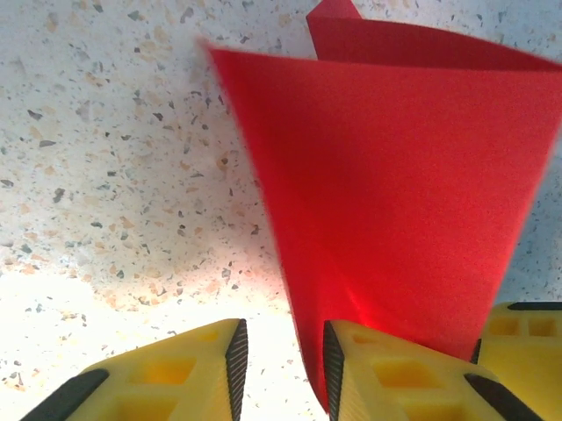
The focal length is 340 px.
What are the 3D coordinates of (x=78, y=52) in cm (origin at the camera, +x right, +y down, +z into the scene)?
(-5.4, -4.2, 9.0)

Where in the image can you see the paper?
(395,175)

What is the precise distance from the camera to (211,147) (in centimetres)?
10.6

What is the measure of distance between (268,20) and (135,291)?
94 millimetres

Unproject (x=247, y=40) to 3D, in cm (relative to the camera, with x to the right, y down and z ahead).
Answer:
(-1.0, -5.1, 10.3)

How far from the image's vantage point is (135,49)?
0.09 m

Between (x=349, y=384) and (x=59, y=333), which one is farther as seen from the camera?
(x=59, y=333)

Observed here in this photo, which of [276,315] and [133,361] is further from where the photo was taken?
[276,315]

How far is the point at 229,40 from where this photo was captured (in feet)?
0.33

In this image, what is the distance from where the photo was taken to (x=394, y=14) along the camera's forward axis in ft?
0.38

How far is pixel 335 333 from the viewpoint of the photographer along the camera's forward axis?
79 millimetres

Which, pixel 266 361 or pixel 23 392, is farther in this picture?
pixel 266 361

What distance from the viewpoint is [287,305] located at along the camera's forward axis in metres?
0.13

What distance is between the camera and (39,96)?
0.292 ft

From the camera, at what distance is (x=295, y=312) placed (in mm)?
122

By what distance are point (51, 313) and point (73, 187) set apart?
3.9 cm

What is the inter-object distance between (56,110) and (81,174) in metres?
0.02

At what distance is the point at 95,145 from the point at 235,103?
42 millimetres
